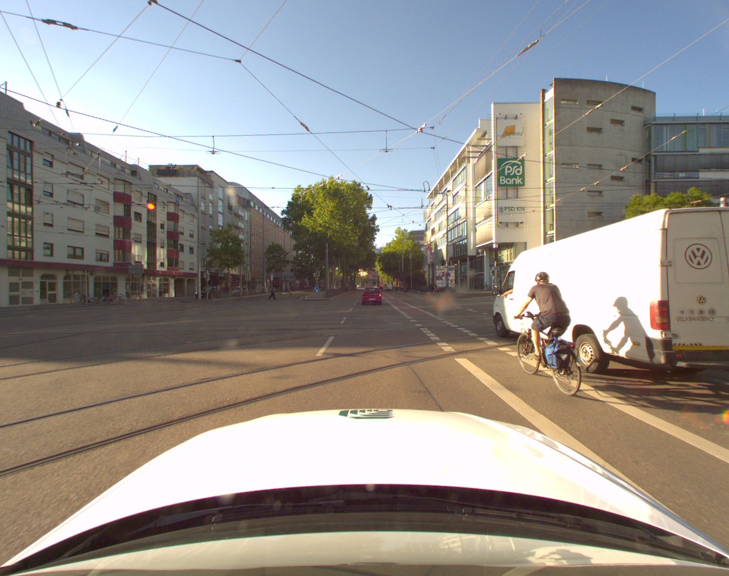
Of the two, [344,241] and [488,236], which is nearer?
[344,241]

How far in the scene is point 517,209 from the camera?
4300cm

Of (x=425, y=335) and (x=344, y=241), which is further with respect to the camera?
(x=344, y=241)

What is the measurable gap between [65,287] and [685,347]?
47162 mm

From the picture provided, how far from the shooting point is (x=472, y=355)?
292 inches

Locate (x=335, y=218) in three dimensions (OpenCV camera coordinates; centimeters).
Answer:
(-362, -841, 4032)

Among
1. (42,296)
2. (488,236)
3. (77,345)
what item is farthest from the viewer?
(488,236)

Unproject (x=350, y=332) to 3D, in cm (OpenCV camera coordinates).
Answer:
(-51, 149, 1134)

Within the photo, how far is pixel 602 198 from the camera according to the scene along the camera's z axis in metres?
38.8

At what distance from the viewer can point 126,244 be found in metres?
39.6

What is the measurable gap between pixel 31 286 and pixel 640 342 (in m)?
41.2

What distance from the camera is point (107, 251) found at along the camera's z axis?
3753cm

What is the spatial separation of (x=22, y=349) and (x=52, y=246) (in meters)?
30.9

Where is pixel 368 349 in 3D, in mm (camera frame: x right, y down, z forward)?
(91, 1491, 8125)

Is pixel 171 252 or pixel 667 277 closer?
pixel 667 277

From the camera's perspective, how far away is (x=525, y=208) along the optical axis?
141 ft

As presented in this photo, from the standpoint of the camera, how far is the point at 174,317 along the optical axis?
17.0 metres

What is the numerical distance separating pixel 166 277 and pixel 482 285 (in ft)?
158

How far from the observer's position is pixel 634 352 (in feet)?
16.1

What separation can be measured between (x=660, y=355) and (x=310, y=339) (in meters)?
7.67

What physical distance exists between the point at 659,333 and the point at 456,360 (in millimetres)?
3246

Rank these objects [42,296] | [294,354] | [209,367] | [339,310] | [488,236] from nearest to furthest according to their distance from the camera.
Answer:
[209,367], [294,354], [339,310], [42,296], [488,236]

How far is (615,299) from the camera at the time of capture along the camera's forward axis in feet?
17.1
